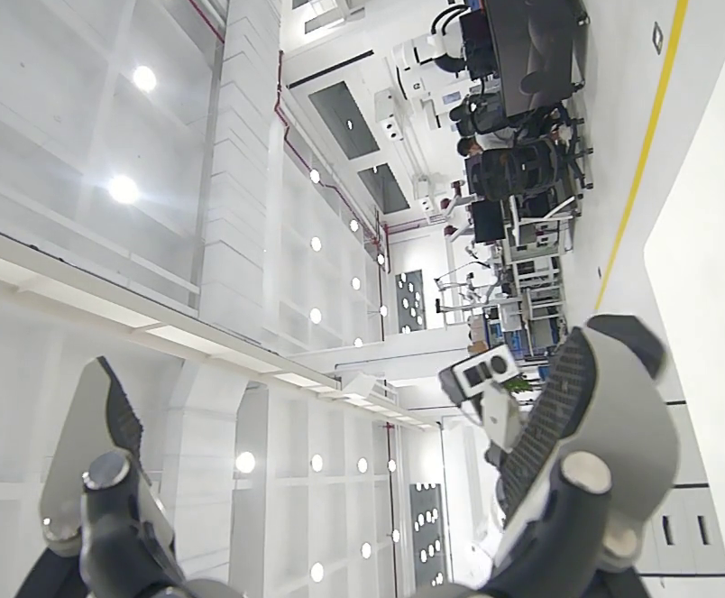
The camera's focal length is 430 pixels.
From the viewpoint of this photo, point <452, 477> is 6.80 m away.
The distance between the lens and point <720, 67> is 1.72 m.
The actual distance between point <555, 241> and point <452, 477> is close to 3.95 m.
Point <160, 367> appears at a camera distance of 4.06 m.
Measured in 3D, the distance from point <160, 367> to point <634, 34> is 4.34 m.
